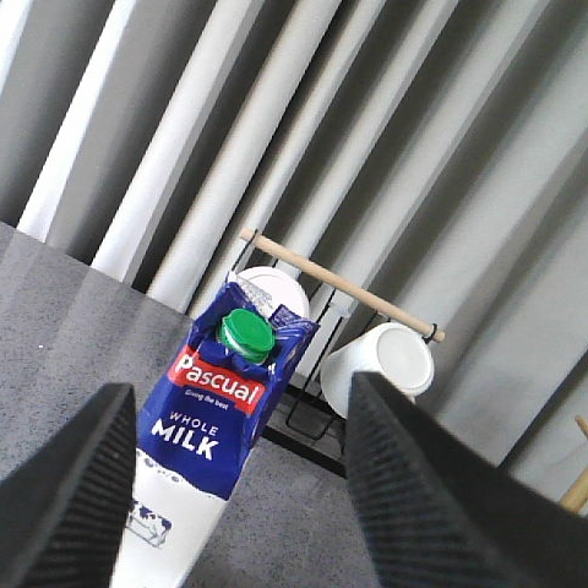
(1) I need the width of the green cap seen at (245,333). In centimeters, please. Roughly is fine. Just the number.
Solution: 3
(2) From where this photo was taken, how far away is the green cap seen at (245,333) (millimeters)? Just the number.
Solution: 324
